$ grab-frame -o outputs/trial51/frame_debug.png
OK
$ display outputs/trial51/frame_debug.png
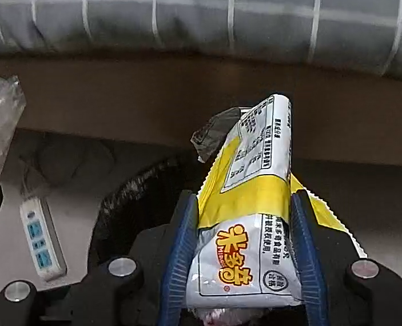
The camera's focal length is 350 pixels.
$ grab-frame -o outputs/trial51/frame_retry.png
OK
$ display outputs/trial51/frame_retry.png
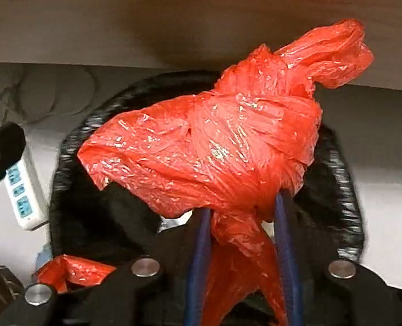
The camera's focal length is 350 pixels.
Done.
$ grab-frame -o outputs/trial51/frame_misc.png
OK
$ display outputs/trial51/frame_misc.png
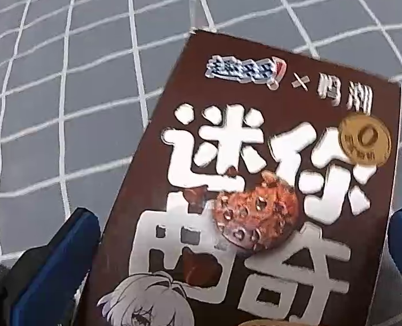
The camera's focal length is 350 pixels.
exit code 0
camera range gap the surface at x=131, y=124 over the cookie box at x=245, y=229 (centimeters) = 8.0
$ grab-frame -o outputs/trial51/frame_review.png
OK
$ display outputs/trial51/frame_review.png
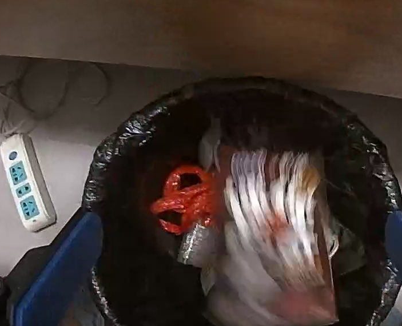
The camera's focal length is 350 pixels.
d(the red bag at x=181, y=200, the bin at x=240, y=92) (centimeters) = 15.1
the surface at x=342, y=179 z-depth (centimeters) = 31.1
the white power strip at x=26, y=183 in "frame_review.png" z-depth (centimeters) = 56.1
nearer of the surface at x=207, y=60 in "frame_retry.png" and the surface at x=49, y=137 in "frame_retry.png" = surface at x=207, y=60 in "frame_retry.png"
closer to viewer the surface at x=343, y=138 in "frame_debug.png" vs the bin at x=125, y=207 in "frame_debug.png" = surface at x=343, y=138 in "frame_debug.png"
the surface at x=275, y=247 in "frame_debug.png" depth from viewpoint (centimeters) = 9.9
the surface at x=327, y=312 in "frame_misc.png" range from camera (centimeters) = 9.5
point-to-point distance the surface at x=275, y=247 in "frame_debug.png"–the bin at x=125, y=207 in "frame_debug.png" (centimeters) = 33.1
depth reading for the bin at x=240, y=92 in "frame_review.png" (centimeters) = 29.4
